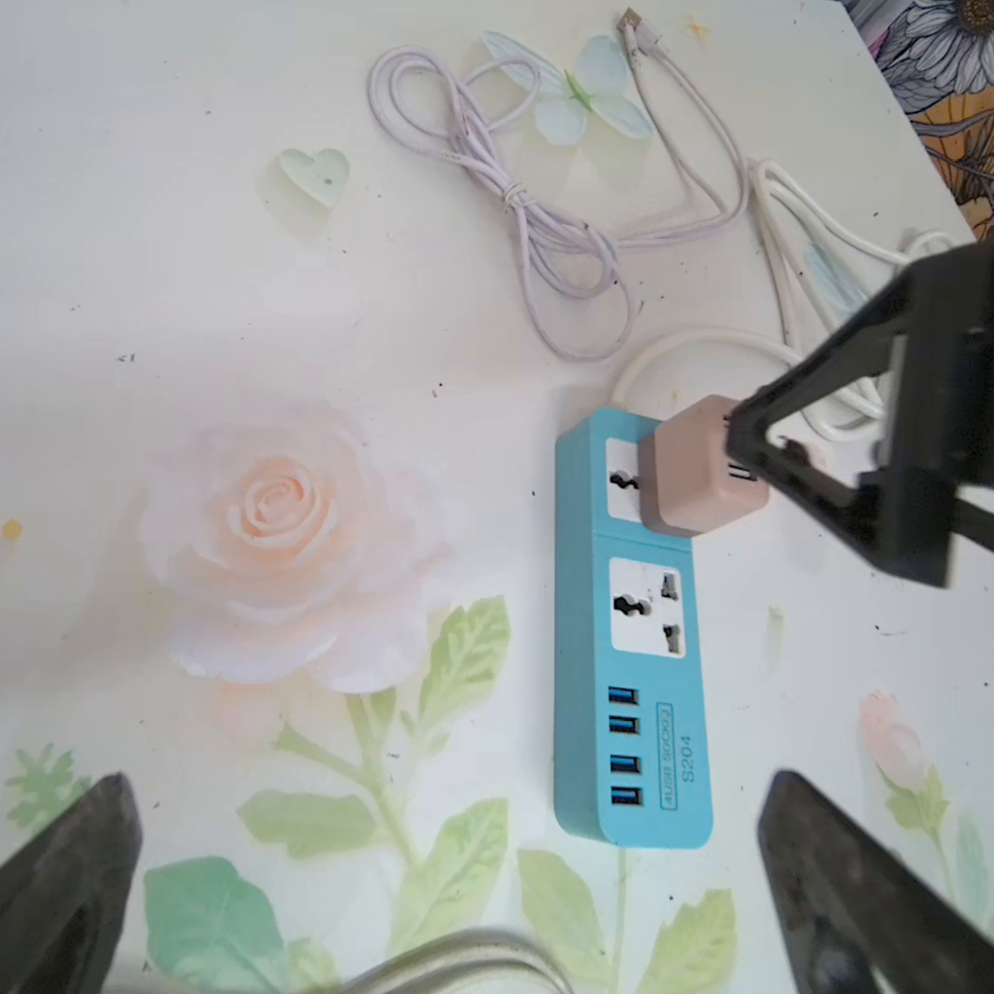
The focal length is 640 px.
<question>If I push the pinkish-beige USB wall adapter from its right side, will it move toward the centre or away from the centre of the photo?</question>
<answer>Toward the centre.</answer>
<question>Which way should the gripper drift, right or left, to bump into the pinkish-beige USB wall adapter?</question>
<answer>Right.</answer>
